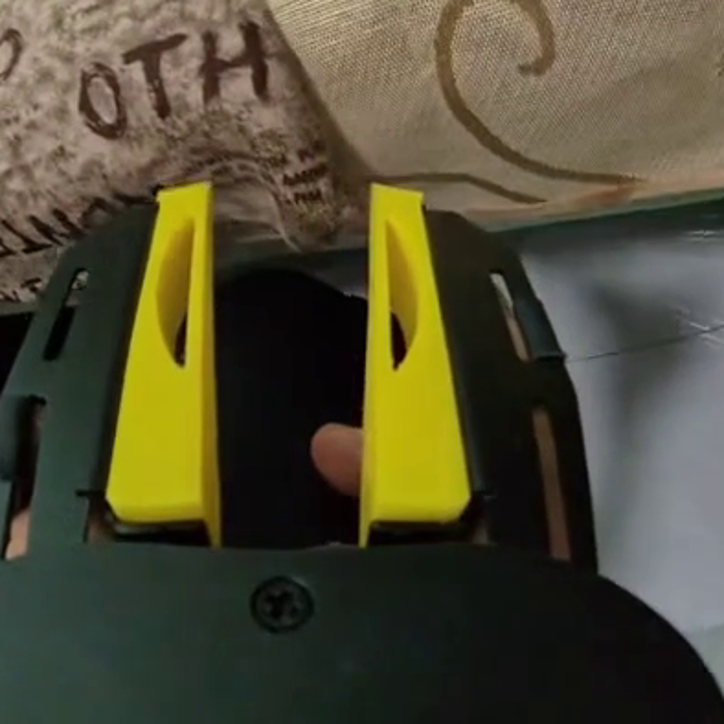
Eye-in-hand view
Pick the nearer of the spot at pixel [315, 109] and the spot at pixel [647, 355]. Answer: the spot at pixel [315, 109]
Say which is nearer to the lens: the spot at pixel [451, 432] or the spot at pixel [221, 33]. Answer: the spot at pixel [451, 432]
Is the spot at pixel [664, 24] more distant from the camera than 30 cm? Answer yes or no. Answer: no
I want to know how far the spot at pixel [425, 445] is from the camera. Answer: approximately 7.4 cm
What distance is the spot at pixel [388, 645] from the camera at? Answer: approximately 5.3 cm
